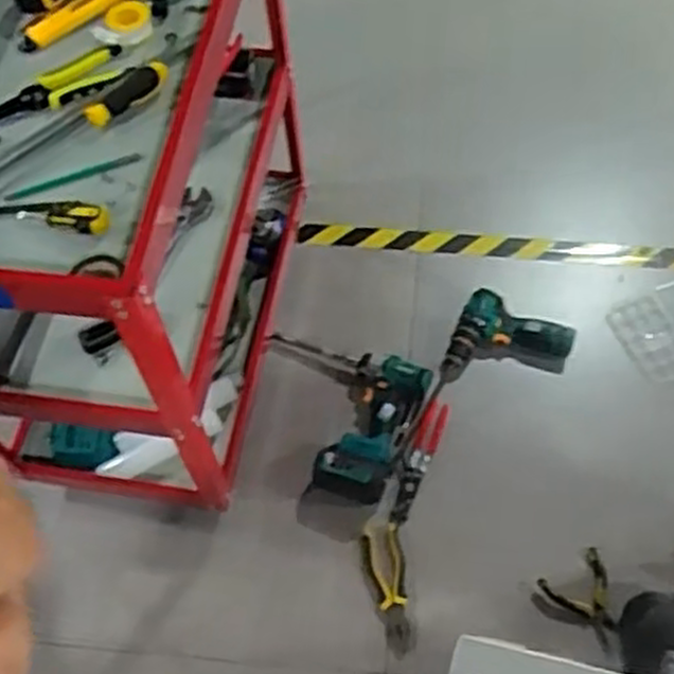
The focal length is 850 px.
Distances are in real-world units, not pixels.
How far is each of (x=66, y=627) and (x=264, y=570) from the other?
0.306 m

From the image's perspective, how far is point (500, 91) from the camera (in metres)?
1.546

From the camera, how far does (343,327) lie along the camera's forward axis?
4.986ft

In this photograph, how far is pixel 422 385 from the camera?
55.26 inches

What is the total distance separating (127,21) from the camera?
0.907 meters

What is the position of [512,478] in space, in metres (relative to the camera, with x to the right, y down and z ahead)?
(0.290, 0.234, 1.395)

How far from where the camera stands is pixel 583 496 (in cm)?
136.0

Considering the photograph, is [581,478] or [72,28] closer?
[72,28]

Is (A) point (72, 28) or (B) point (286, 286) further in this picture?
(B) point (286, 286)

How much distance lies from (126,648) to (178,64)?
871 millimetres

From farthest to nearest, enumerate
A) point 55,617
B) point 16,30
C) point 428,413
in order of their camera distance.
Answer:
1. point 428,413
2. point 55,617
3. point 16,30

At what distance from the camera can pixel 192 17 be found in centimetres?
93.3

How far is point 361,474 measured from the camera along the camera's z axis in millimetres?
1337

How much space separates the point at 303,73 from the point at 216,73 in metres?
0.358

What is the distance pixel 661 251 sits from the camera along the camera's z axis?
1.521 meters

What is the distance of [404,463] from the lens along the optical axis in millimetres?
1407

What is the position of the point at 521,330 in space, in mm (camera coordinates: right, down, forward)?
(318, -12, 1447)

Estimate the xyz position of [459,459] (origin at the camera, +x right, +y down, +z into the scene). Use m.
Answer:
(0.205, 0.204, 1.413)

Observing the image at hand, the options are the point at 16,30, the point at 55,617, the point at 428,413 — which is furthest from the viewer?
the point at 428,413

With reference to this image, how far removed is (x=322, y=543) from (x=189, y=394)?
48.0 centimetres

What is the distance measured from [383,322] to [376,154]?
14.71 inches

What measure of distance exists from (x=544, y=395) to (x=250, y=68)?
28.66 inches

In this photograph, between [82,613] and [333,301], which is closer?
[82,613]
